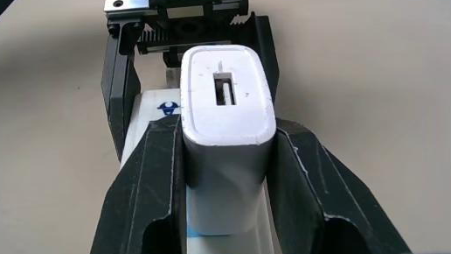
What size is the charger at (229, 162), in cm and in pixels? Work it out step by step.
Real size ≈ 5.8 cm
Edge pixels: (226, 46), (232, 234)
Size in the image = √((232 - 226)² + (234 - 46)²) = 188 px
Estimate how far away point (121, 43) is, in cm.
18.0
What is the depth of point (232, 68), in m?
0.098
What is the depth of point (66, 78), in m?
0.249
